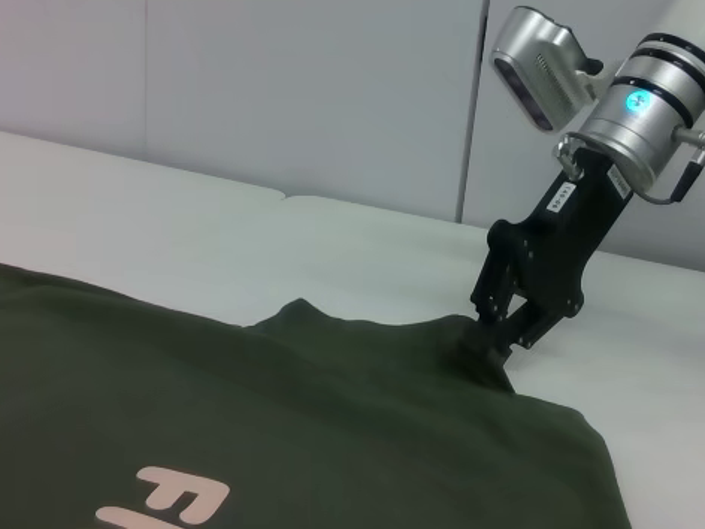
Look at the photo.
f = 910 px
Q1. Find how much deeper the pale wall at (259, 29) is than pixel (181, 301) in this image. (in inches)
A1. 9.9 in

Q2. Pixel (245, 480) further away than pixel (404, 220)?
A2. No

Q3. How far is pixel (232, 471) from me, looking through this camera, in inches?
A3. 16.6 in

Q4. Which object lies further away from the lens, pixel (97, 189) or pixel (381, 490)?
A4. Pixel (97, 189)

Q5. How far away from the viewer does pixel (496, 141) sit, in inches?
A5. 32.0 in

